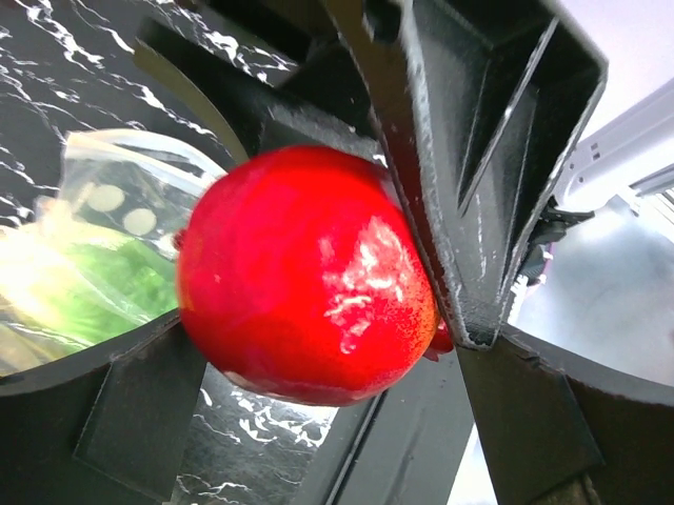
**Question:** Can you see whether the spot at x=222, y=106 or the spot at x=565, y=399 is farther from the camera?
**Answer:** Farther: the spot at x=222, y=106

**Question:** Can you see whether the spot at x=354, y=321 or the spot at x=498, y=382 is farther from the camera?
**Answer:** Farther: the spot at x=498, y=382

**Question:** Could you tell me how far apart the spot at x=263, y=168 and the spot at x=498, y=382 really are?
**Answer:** Around 8.1cm.

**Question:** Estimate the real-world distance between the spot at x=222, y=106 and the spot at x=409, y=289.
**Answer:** approx 9.2cm

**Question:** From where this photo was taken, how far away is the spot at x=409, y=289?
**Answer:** Approximately 9.1cm.

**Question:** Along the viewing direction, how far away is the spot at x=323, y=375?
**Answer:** It's 9.0cm away.

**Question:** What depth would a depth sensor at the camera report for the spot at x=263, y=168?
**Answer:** Its depth is about 9.4cm.

